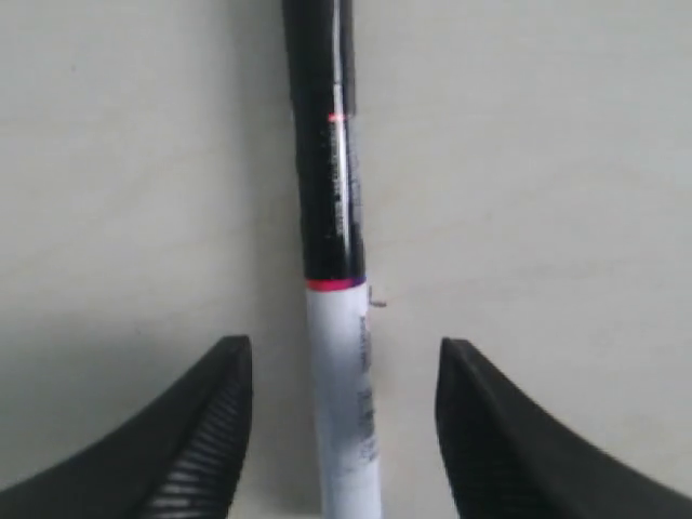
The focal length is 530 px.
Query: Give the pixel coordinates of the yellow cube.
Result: I can't see the yellow cube here.
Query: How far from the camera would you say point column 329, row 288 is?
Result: Maybe 115 millimeters.
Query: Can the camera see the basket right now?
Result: Nope
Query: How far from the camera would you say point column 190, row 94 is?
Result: About 127 millimeters from the camera.
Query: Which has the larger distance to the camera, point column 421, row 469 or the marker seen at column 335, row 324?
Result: Point column 421, row 469 is the farther one.
